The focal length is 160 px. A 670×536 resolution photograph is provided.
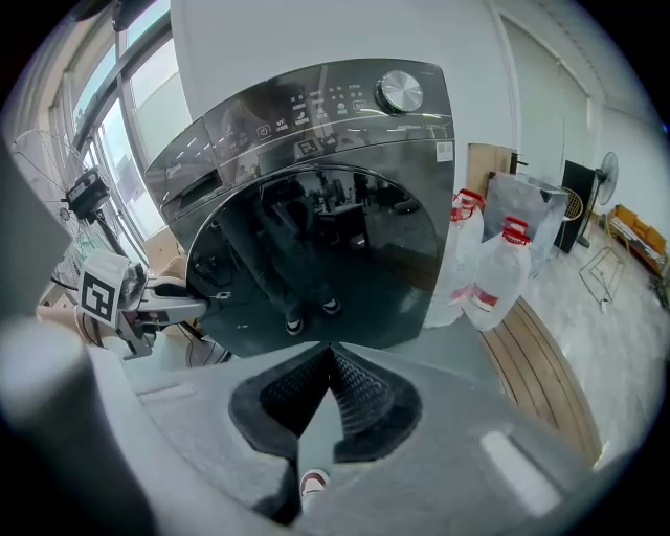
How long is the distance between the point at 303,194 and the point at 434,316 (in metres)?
0.656

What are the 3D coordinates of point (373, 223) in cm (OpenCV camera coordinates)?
(7.1, -7.1, 26.3)

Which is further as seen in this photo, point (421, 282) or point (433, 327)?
point (433, 327)

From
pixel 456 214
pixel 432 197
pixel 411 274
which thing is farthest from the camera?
pixel 456 214

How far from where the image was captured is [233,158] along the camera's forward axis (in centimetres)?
18.6

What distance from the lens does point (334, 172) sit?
0.209 m

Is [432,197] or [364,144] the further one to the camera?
[432,197]

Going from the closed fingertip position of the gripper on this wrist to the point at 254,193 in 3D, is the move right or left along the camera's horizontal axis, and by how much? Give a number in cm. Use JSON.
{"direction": "left", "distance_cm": 11.1}

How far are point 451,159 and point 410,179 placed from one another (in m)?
0.092

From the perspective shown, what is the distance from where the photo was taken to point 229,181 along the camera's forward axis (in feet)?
0.677

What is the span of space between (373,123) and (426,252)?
269mm

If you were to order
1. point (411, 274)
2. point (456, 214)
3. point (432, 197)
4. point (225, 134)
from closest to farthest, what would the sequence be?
point (225, 134)
point (432, 197)
point (411, 274)
point (456, 214)

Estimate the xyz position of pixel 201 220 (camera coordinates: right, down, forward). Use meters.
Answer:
(-0.245, -0.083, 0.242)

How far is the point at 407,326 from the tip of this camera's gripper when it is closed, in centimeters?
51.0

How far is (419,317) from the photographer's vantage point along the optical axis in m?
0.488

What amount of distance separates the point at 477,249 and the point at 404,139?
45.8 cm

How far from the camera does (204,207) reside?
8.98 inches

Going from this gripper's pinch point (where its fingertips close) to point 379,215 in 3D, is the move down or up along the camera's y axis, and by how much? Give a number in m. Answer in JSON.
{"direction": "up", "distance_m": 0.137}

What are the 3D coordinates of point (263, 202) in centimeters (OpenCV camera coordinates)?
(-10.7, -9.7, 22.6)

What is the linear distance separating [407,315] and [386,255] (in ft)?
0.880

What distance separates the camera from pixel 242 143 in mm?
175

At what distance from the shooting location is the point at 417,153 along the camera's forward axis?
0.198 meters

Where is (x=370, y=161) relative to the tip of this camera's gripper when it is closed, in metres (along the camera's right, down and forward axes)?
(0.063, -0.203, 0.097)

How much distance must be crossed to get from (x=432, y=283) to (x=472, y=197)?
12.83 inches

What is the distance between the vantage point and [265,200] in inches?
8.87

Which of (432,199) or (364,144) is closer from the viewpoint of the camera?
(364,144)

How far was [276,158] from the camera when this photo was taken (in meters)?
0.193
